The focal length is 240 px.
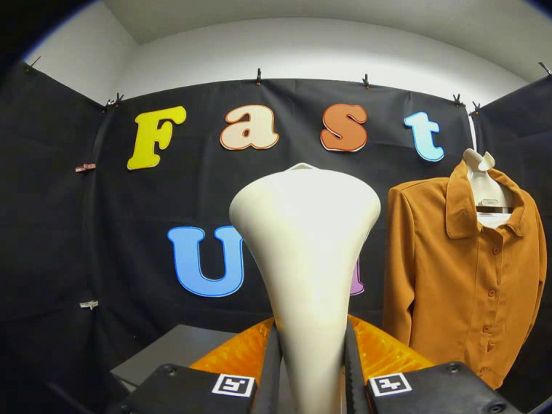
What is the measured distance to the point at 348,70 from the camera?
100.7cm

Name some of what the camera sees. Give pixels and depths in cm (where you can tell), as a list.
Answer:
- rust-orange shirt (468,276): 28.9 cm
- cream garment steamer (308,268): 11.3 cm
- pale hanger (486,188)

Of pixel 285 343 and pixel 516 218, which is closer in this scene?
pixel 285 343

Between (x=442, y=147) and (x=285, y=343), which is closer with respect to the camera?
(x=285, y=343)

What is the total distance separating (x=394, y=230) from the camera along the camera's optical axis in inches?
14.03

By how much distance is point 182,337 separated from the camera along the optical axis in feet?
1.544

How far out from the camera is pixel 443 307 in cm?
28.9

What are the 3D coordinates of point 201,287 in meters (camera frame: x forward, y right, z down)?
(0.862, -0.307, 0.357)

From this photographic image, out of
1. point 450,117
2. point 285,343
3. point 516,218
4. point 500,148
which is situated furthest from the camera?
point 450,117

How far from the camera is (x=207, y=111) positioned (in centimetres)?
95.3

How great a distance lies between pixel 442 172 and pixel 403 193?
804mm

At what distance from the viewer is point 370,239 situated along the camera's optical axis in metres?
0.851

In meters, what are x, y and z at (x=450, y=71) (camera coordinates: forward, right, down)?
(1.016, 1.106, -1.098)

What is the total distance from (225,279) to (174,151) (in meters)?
0.633

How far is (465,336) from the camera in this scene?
260 mm

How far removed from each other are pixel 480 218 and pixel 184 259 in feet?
3.114

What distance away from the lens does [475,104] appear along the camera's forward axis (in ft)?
3.090

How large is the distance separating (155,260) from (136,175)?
425 mm
